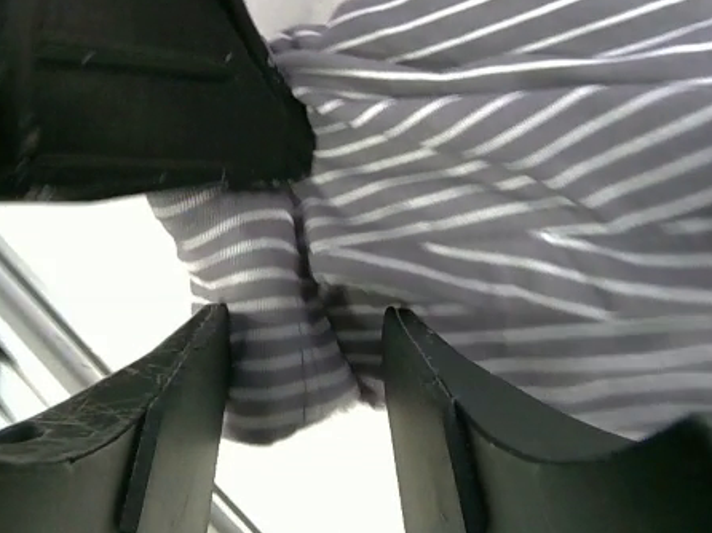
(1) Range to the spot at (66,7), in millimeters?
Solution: 85 millimeters.
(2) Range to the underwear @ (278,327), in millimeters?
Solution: 158 millimeters.
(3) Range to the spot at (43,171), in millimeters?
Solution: 92 millimeters.
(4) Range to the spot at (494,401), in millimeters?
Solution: 91 millimeters.
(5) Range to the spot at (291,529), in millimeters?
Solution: 208 millimeters.
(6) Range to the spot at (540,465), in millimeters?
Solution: 55 millimeters.
